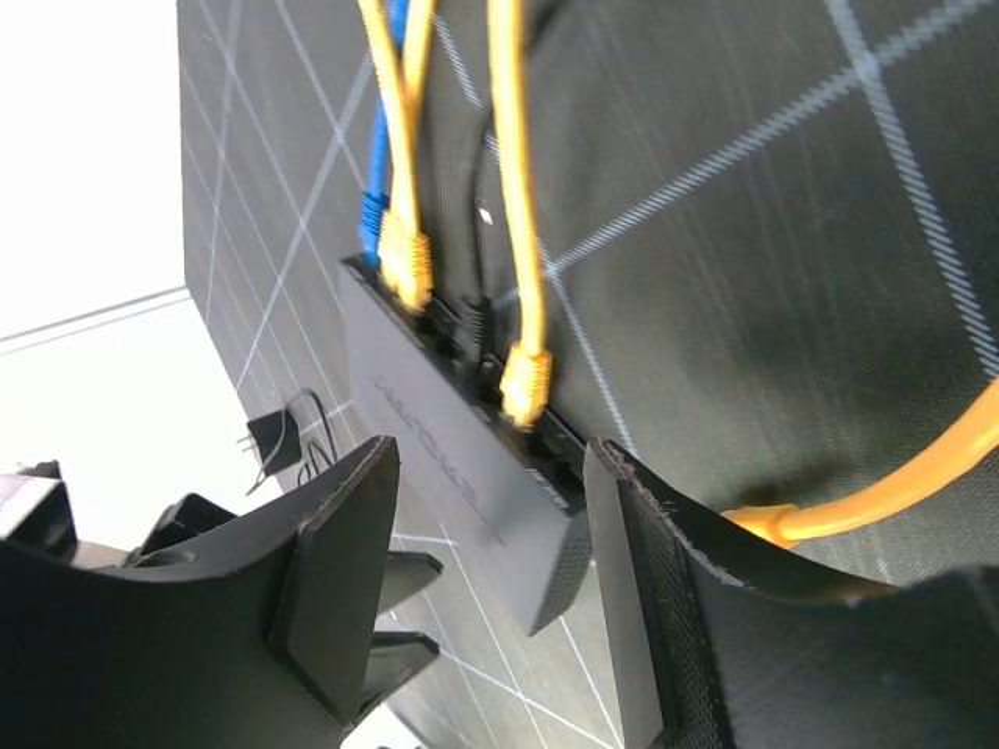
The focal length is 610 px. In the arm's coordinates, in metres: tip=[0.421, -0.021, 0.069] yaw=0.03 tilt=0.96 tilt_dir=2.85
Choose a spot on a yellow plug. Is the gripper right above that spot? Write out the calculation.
Yellow plug: at (525, 381)
Where the gripper would land: (650, 369)
Offset right in the picture ≈ -0.035 m
Offset up in the picture ≈ -0.017 m
Picture right, in the arm's axes = (cos(yaw), sin(yaw)) = (cos(0.03), sin(0.03)) = (1.000, 0.030)
Picture up, in the arm's axes = (-sin(yaw), cos(yaw)) = (-0.030, 1.000)
Move = offset right × picture right + offset up × picture up = -0.035 × (1.000, 0.030) + (-0.017) × (-0.030, 1.000) = (-0.034, -0.018) m
Goal = tip + move = (0.421, -0.021) + (-0.034, -0.018) = (0.387, -0.039) m
Length of the move = √((-0.034)² + (-0.018)²) = 0.038 m
Lined up (within 0.02 m)? 0.038 ≥ 0.02, so no
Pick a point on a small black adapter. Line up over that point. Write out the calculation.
Small black adapter: at (504, 487)
Where the gripper would land: (650, 369)
Offset right in the picture ≈ -0.036 m
Offset up in the picture ≈ -0.063 m
Picture right, in the arm's axes = (cos(yaw), sin(yaw)) = (cos(0.03), sin(0.03)) = (1.000, 0.030)
Picture up, in the arm's axes = (-sin(yaw), cos(yaw)) = (-0.030, 1.000)
Move = offset right × picture right + offset up × picture up = -0.036 × (1.000, 0.030) + (-0.063) × (-0.030, 1.000) = (-0.034, -0.064) m
Goal = tip + move = (0.421, -0.021) + (-0.034, -0.064) = (0.387, -0.085) m
Length of the move = √((-0.034)² + (-0.064)²) = 0.072 m
Lined up already (within 0.02 m)? 0.072 ≥ 0.02, so no
